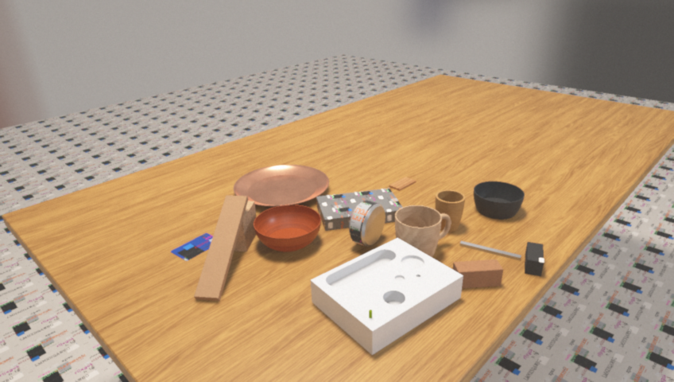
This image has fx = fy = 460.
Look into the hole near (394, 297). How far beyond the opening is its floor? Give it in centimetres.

2.0

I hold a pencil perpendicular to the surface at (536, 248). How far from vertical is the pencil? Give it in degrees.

0

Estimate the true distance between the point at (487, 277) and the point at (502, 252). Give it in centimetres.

10.8

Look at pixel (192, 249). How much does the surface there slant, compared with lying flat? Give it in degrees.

0

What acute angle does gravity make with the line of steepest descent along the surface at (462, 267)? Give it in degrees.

88

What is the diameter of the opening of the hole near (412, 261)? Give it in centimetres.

3.9

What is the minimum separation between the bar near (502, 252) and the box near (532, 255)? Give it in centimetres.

0.7

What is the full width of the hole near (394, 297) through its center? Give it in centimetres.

3.4

